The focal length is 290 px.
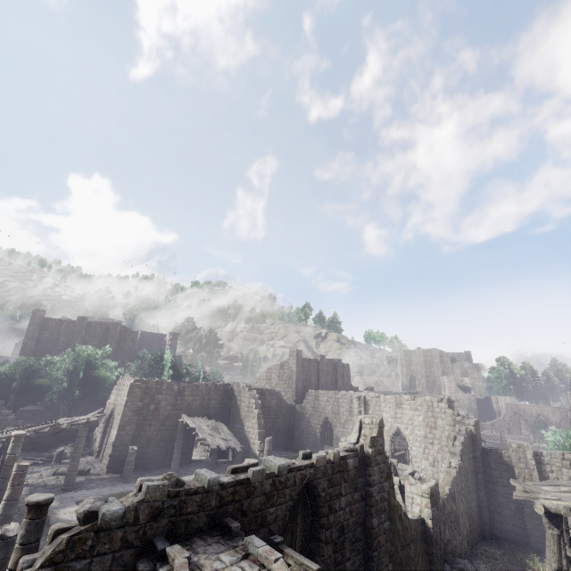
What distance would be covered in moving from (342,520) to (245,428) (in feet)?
58.6

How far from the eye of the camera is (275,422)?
33.8 m

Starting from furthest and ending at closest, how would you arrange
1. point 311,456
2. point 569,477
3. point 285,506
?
point 569,477 > point 311,456 > point 285,506

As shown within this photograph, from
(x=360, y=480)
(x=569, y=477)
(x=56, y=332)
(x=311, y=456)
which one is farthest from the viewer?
(x=56, y=332)

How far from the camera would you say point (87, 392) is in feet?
108

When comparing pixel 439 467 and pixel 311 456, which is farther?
pixel 439 467

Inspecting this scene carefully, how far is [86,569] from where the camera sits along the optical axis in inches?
221

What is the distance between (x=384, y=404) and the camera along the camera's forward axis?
1101 inches

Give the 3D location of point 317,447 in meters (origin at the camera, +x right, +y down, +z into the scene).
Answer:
(3.55, 18.15, 32.00)

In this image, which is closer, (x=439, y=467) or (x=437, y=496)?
(x=437, y=496)

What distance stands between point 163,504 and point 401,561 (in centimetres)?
1233

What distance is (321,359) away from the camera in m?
41.6

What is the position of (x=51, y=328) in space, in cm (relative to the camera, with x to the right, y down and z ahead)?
(-3217, 594, 3922)

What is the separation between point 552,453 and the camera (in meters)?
20.3

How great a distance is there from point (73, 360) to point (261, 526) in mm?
33053

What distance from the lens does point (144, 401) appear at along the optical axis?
24516mm

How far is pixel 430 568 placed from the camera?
14.1m

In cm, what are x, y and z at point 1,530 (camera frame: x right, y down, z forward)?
(-907, 782, 912)

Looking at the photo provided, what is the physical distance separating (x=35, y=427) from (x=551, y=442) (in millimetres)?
48518

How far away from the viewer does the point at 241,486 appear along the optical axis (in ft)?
26.7

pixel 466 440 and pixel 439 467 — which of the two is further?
pixel 439 467

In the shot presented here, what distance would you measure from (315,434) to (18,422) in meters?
28.7

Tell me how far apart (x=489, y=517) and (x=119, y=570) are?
25992 millimetres
